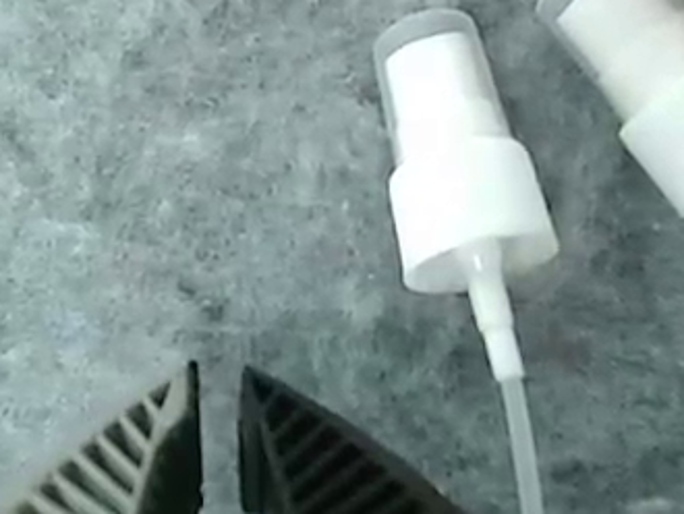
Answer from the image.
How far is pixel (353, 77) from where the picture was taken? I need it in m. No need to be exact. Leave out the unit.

0.15

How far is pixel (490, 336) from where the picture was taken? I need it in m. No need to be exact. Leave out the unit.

0.12

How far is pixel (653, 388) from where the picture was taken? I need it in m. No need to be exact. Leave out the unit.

0.13

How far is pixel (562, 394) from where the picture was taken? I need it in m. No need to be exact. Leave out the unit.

0.14

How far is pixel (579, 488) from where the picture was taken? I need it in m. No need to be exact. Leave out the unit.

0.13

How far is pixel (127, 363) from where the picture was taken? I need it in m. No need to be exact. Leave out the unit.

0.14

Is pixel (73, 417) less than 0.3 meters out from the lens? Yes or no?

yes

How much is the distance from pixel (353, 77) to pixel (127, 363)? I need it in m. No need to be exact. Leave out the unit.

0.06

